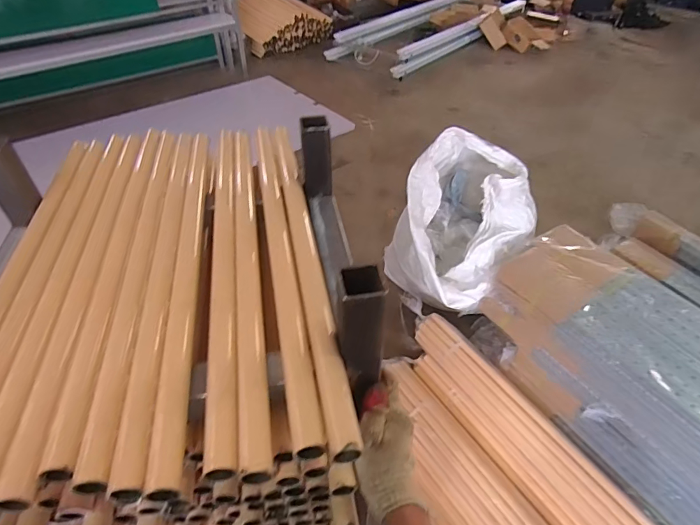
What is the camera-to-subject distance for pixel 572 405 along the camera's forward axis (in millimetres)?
1312

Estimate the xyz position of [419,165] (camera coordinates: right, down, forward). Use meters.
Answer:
(0.229, -0.320, 1.437)

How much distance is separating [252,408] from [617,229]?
2215 mm

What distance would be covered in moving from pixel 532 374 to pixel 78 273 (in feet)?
4.279

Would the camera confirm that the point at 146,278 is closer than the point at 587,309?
Yes

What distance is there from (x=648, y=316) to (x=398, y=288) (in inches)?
36.33

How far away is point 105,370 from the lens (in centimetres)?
42.0

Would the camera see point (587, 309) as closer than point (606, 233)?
Yes

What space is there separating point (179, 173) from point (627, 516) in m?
1.401

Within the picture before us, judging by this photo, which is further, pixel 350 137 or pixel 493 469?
pixel 350 137

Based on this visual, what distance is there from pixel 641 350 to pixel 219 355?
44.37 inches

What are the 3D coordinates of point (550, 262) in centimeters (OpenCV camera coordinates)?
(62.5, -0.1, 136.2)

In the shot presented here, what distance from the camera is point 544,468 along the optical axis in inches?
52.33

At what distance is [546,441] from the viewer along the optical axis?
1343 mm

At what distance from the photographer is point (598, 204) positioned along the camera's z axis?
2202mm

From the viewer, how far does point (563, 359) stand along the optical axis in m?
1.309

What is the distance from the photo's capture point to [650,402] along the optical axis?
113.1cm

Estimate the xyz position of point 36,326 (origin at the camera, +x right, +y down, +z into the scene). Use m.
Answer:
(-0.329, 0.067, 0.460)

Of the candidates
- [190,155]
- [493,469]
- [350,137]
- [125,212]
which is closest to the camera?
[125,212]

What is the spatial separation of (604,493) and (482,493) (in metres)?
0.334

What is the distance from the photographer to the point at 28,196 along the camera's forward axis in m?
0.598

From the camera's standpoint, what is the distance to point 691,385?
1.064 meters

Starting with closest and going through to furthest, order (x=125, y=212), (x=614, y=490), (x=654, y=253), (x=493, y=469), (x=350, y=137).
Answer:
(x=125, y=212), (x=614, y=490), (x=493, y=469), (x=654, y=253), (x=350, y=137)
